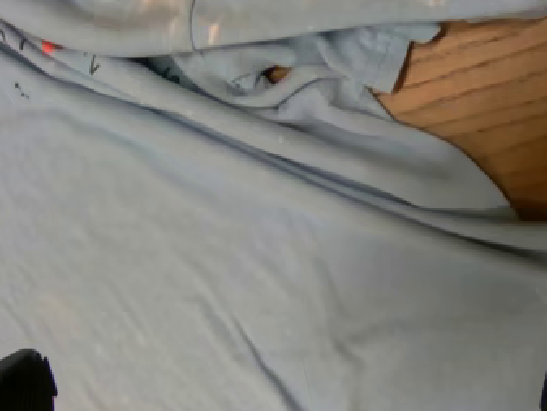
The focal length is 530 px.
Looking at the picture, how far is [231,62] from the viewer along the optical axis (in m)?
0.281

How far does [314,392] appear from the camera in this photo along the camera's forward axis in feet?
0.991

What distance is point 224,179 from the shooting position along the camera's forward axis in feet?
0.973

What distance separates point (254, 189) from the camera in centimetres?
29.1

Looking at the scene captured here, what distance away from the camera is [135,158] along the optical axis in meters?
0.317

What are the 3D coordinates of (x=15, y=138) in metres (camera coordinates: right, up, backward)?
(-0.169, 0.044, -0.350)

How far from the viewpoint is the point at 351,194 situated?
27.0cm

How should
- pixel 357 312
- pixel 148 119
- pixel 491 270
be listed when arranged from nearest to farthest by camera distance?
pixel 491 270
pixel 357 312
pixel 148 119

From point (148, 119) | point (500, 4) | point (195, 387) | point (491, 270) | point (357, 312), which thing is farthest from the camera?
point (195, 387)

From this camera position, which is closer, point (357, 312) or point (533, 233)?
point (533, 233)

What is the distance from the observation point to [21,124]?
345 millimetres

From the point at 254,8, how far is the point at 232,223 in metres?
0.116

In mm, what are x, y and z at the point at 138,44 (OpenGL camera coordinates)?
(-76, 91, -299)

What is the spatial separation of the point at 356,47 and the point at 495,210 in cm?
10.3

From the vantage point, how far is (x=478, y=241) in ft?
0.830

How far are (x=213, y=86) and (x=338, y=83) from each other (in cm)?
7.1

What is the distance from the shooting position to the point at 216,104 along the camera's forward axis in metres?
0.289

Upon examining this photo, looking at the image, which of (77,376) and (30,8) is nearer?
(30,8)

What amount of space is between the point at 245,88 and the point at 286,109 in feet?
0.085

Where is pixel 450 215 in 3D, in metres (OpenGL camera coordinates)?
(0.086, -0.005, -0.253)

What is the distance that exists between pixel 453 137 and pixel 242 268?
136 mm

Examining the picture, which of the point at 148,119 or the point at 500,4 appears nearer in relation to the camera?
the point at 500,4

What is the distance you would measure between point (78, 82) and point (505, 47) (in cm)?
24.1
